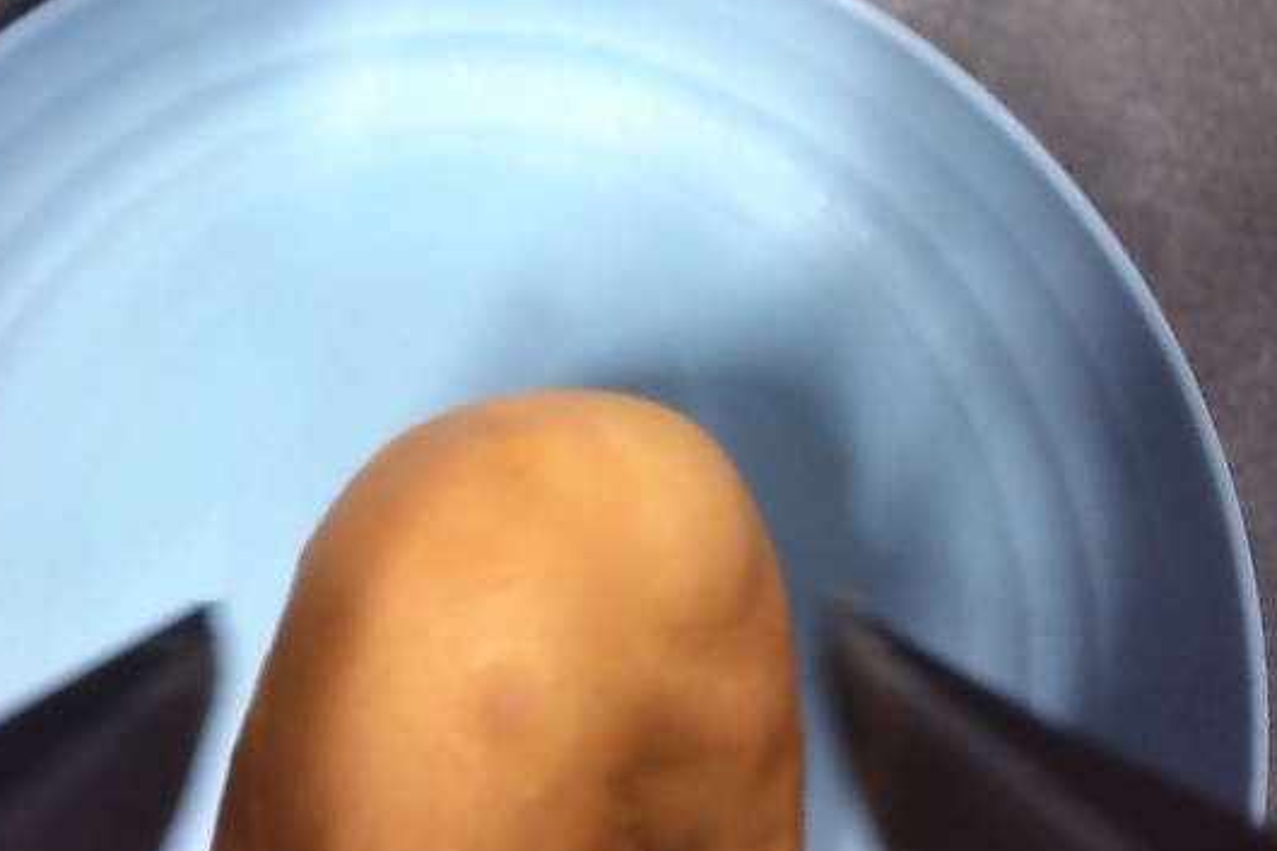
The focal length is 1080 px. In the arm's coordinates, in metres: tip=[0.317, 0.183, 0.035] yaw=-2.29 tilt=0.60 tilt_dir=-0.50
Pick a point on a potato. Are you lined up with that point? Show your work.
Potato: pixel (519, 690)
Spot straight below the gripper: (524, 630)
Error right in the image ≈ 0.004 m
Error up in the image ≈ -0.006 m
Image right, in the arm's axes = (cos(yaw), sin(yaw)) = (cos(-2.29), sin(-2.29)) = (-0.659, -0.752)
Image up, in the arm's axes = (-sin(yaw), cos(yaw)) = (0.752, -0.659)
Move = error right × image right + error up × image up = 0.004 × (-0.659, -0.752) + (-0.006) × (0.752, -0.659) = (-0.007, 0.001) m
New position = tip + move = (0.317, 0.183) + (-0.007, 0.001) = (0.310, 0.184) m
Length of the move = √((-0.007)² + 0.001²) = 0.007 m
Lined up (within 0.02 m)? 0.007 < 0.02, so yes
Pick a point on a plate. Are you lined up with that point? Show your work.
Plate: pixel (220, 208)
Spot straight below the gripper: (524, 630)
Error right in the image ≈ -0.050 m
Error up in the image ≈ 0.064 m
Image right, in the arm's axes = (cos(yaw), sin(yaw)) = (cos(-2.29), sin(-2.29)) = (-0.659, -0.752)
Image up, in the arm's axes = (-sin(yaw), cos(yaw)) = (0.752, -0.659)
Move = error right × image right + error up × image up = -0.050 × (-0.659, -0.752) + 0.064 × (0.752, -0.659) = (0.081, -0.005) m
New position = tip + move = (0.317, 0.183) + (0.081, -0.005) = (0.398, 0.178) m
Length of the move = √(0.081² + (-0.005)²) = 0.081 m
Lined up (within 0.02 m)? 0.081 ≥ 0.02, so no
